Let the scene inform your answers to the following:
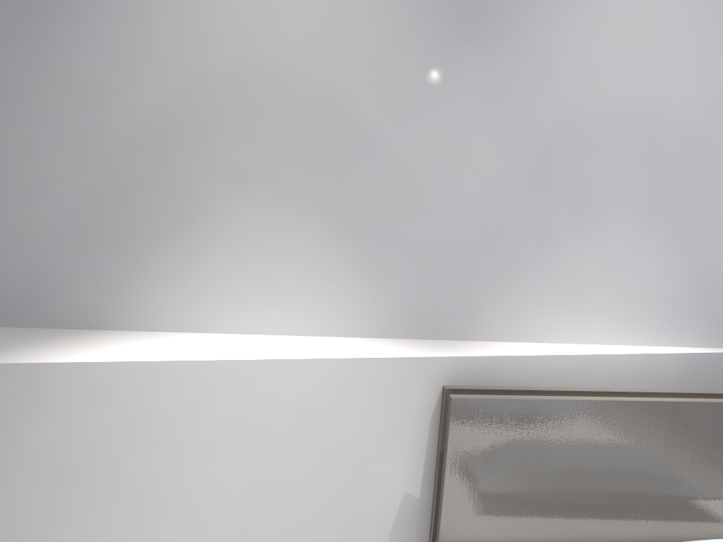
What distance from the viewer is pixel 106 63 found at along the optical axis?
1.48 m

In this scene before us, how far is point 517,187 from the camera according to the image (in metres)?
1.68

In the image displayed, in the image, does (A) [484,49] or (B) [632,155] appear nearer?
(A) [484,49]

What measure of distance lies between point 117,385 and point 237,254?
0.43 metres

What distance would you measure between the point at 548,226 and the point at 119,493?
4.20 feet

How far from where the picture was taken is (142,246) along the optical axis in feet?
5.18

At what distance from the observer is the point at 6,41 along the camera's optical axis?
56.8 inches

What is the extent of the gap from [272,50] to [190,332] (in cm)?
74

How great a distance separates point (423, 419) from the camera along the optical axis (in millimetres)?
1623

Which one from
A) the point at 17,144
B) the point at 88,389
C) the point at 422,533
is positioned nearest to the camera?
the point at 88,389

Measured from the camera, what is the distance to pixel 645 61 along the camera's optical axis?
166 centimetres

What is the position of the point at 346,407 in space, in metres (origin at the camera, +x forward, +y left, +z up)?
(1.56, 0.04, -0.34)

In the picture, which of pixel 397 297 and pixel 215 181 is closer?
pixel 215 181

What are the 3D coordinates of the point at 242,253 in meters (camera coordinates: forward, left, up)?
(1.62, 0.31, 0.05)

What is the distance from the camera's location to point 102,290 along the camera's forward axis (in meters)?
1.59

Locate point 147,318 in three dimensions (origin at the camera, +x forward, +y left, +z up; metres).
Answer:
(1.62, 0.55, -0.12)

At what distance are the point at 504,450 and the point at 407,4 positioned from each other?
3.74 ft

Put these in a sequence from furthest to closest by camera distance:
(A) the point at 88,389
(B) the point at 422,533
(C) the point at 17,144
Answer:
1. (B) the point at 422,533
2. (C) the point at 17,144
3. (A) the point at 88,389

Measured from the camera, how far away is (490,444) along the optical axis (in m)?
1.57

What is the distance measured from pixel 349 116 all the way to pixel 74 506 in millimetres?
1136

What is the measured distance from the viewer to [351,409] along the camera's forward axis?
1.57 m

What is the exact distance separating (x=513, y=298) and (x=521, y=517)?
573 mm

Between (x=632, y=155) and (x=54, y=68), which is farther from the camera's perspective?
(x=632, y=155)
